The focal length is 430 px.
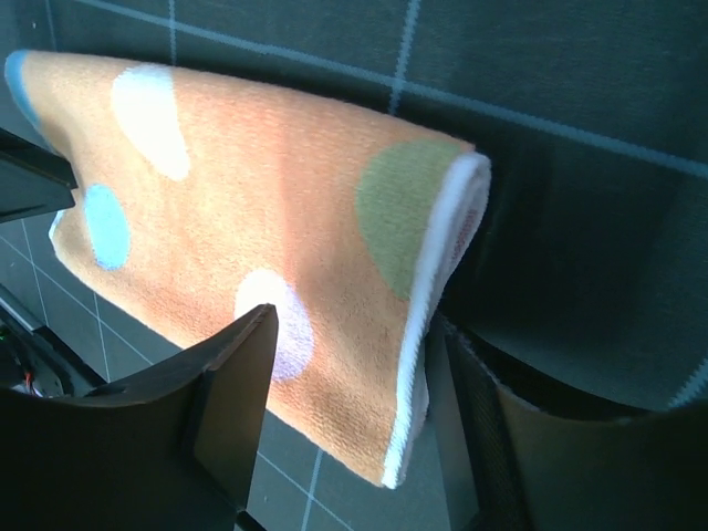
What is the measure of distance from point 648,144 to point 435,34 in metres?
0.062

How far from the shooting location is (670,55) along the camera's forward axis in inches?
3.66

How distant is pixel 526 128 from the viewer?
11.4cm

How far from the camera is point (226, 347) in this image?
0.099 metres

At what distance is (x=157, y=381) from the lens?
3.03 inches

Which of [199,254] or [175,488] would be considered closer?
[175,488]

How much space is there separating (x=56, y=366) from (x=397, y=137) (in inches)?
17.46

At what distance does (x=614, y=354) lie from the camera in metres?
0.121

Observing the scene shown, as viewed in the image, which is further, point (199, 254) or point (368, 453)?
point (199, 254)

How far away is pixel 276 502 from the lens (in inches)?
10.47

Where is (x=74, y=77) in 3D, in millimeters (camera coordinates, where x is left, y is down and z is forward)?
(119, -79, 181)

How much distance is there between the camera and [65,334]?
1.273ft

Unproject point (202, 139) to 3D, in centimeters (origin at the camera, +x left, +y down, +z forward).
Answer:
(5.3, -4.3, 14.9)

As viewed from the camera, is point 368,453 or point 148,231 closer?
point 368,453

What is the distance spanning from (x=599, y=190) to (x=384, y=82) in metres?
0.069

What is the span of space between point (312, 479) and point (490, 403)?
18.5 centimetres

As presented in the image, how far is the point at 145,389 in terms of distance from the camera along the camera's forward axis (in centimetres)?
7.0

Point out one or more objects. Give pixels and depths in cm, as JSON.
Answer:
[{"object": "dark gridded mat", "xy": [575, 66], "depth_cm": 10.3}, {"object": "orange towel", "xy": [278, 221], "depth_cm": 14.9}]
